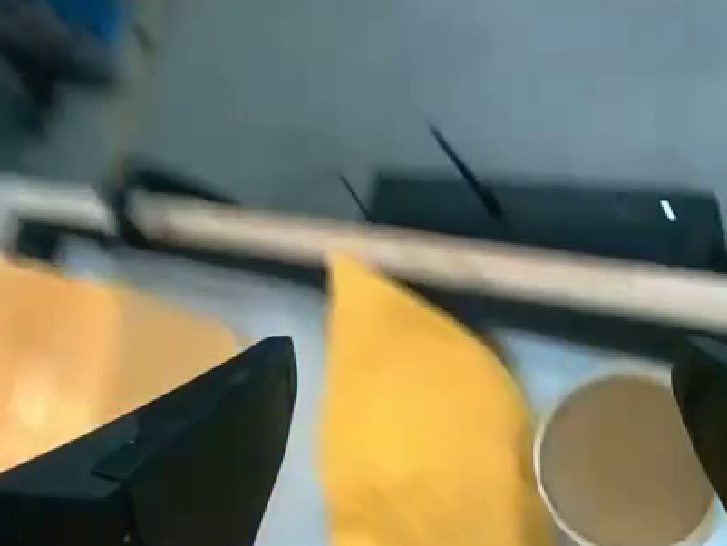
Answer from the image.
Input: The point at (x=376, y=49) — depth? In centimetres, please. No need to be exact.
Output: approximately 159 cm
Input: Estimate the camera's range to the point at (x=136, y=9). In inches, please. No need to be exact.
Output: approximately 89 in
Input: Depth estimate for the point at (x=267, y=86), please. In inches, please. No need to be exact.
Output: approximately 70 in
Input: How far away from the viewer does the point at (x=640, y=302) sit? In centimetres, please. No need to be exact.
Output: approximately 27 cm
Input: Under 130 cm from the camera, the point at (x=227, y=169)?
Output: no
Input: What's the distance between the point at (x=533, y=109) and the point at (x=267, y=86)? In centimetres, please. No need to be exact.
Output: approximately 86 cm
